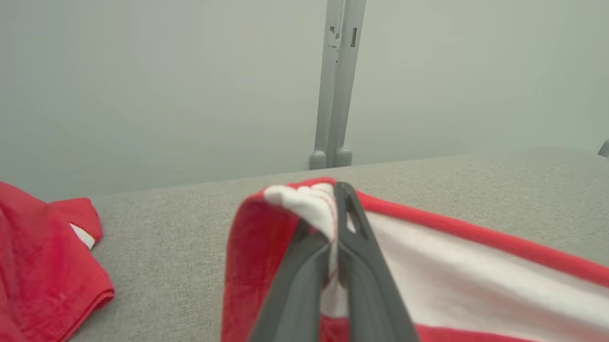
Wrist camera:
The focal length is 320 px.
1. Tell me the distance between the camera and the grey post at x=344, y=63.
It's 64.1 cm away.
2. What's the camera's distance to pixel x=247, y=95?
Looks like 60.6 cm.
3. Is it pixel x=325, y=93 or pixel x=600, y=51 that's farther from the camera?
Pixel x=600, y=51 is more distant.
